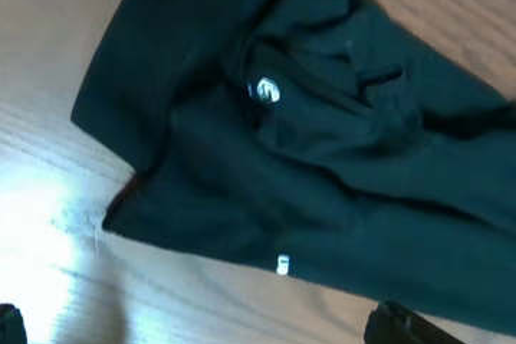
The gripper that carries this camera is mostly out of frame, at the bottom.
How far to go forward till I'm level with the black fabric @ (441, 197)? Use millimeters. 270 mm
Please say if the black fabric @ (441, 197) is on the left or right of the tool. right
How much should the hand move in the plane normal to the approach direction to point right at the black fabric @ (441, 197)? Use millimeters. right by 207 mm, down by 129 mm
